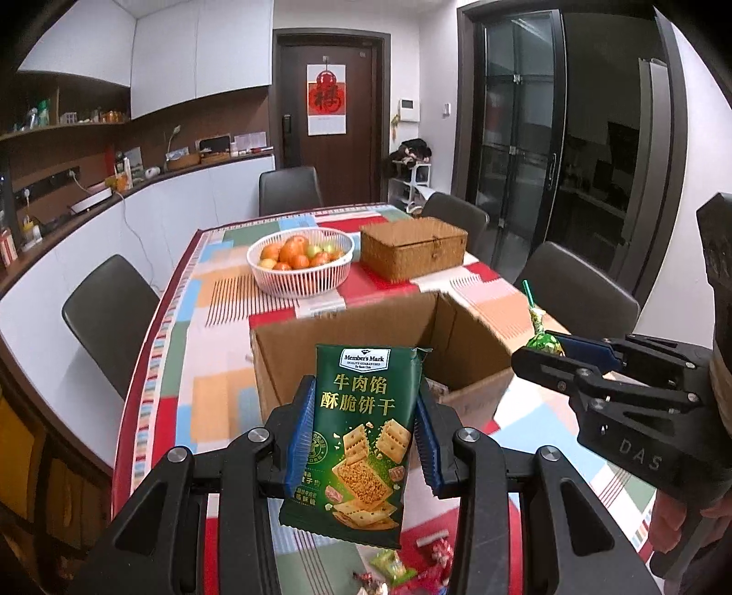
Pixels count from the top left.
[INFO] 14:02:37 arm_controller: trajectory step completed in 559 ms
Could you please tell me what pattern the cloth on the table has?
Colourful patchwork with stripes

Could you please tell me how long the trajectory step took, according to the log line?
559 ms

Need depth of the closed wicker box @ (414, 247) from the camera. (Unit: centimetres)
61.7 cm

please estimate depth for the green cracker packet @ (366, 440)
(Unit: centimetres)
9.7 cm

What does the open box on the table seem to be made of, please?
The open box seems to be made of brown cardboard.

Is it more than 100 cm from the camera to the patterned tablecloth @ (215, 293)?
no

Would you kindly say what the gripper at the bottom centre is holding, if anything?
It is holding a green snack packet with crackers pictured on it.

